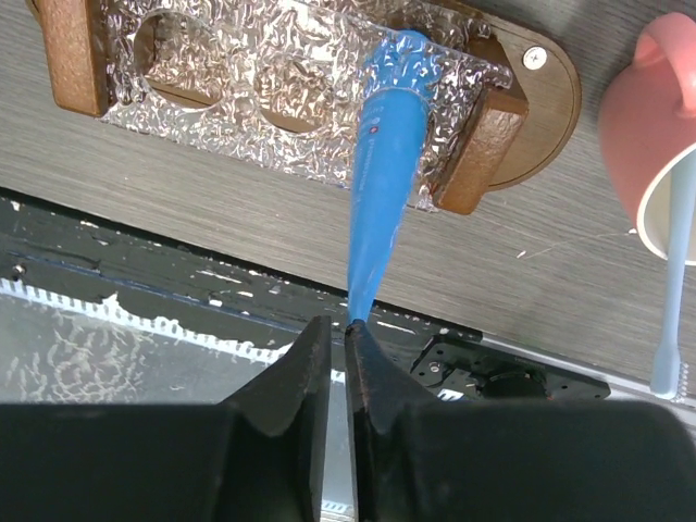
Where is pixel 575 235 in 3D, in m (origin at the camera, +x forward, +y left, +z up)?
(0.357, -0.173, 0.019)

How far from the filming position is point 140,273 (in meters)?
0.42

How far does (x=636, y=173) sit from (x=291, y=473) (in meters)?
0.22

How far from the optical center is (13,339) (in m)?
0.50

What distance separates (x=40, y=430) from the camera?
0.03 metres

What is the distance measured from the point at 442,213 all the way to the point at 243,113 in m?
0.19

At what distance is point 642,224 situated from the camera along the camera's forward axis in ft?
0.72

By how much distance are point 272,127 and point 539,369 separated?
0.37 meters

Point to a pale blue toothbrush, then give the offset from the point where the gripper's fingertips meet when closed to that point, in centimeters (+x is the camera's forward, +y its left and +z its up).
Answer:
(674,261), offset (7.8, -16.3, 2.0)

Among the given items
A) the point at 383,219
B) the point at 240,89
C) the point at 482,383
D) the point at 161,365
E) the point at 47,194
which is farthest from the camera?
the point at 161,365

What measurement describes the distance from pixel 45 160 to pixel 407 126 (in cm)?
29.4

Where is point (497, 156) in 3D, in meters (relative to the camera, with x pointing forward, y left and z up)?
(0.200, -0.063, 0.044)

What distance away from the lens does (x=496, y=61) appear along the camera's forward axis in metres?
0.19

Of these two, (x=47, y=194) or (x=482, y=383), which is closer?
(x=47, y=194)

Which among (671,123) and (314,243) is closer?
(671,123)

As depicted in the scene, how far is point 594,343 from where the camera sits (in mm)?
443

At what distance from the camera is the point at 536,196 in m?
0.34

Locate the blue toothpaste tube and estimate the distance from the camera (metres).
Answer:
(384,185), 0.179 metres

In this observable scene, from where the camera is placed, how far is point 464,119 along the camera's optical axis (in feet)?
0.66
